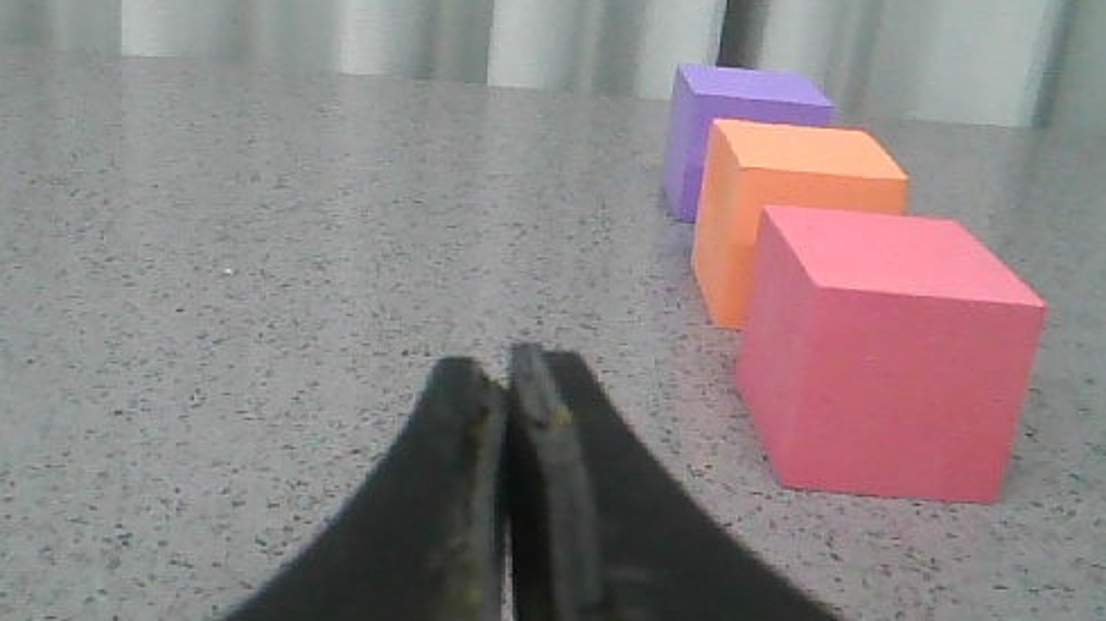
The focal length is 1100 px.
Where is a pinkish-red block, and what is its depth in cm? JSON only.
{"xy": [890, 344], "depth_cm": 28.9}
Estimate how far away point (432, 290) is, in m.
0.404
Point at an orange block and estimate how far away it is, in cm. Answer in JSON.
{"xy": [759, 168], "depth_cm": 37.6}
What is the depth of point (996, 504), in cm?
30.5
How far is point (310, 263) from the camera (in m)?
0.416
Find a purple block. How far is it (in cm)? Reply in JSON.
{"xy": [709, 91], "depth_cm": 48.2}
